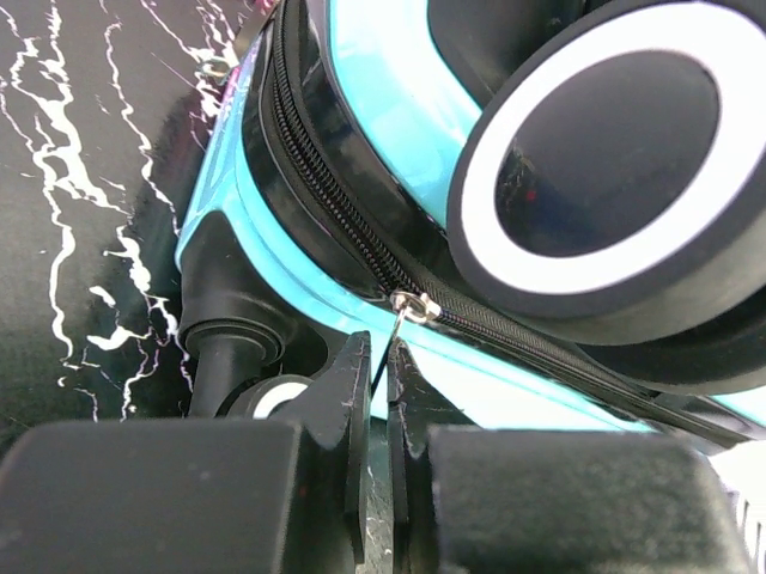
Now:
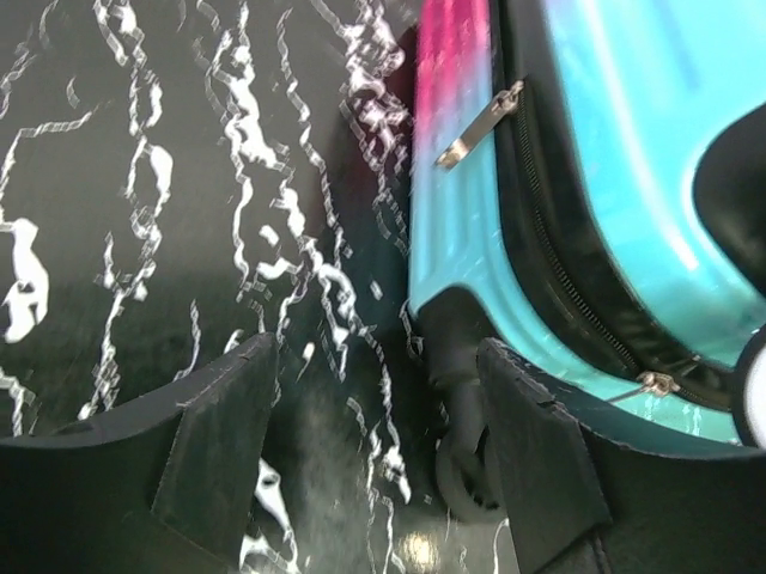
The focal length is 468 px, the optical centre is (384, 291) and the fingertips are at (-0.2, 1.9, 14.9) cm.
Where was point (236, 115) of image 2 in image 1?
[47, 145]
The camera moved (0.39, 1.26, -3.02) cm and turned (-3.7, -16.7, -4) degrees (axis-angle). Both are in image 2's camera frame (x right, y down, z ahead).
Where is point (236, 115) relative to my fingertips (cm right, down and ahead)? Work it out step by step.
Match in image 1: (47, 145)
Lens distortion: small
Corrected for the turn = (47, 145) rotated by (3.7, 16.7, 4) degrees = (228, 118)
Shift in x = 228 - 236 = -8 px, too small to triangulate
Depth by eye: about 27.7 cm
Right of the camera: about -8.9 cm
Down from the camera: about -10.5 cm
Offset = (right, down, depth) - fingertips = (-8.9, -10.5, 27.7) - (-0.2, 1.9, 14.9) = (-8.7, -12.4, 12.8) cm
Between the fingers? no
